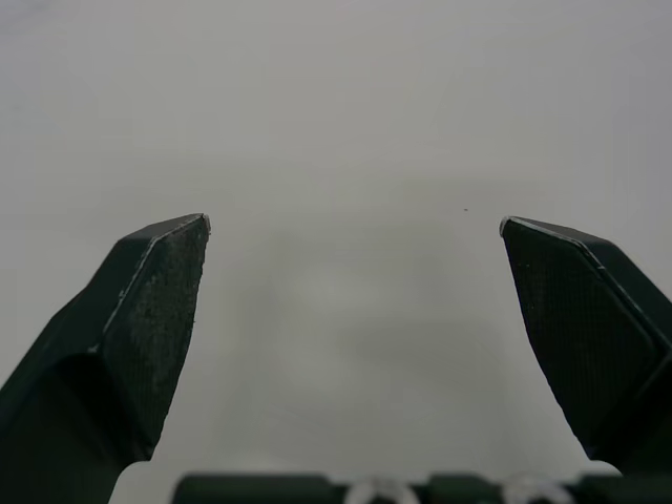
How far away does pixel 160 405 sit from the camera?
2.74 inches

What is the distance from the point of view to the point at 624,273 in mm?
65

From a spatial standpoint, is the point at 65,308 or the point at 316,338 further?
the point at 316,338

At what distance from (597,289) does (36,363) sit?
83 mm

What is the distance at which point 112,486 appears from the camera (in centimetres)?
6.2

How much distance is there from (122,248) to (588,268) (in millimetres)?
78

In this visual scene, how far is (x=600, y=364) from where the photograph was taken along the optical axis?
6.5 centimetres

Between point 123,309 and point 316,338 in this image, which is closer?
point 123,309

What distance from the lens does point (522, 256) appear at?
0.089 m

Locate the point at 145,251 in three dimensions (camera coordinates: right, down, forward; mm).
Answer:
(-32, 0, 68)

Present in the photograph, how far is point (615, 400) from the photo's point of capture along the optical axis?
0.202ft

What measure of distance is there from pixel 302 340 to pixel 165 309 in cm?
5.2

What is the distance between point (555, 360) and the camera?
75 mm

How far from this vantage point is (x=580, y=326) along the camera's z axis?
6.9 cm

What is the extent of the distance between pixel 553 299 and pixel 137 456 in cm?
7.7

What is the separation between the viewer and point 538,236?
8.3 centimetres

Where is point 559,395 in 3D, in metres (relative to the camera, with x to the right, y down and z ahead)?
(0.041, 0.026, 0.075)

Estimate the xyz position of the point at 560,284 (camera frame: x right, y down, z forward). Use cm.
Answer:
(4.1, 0.6, 7.5)
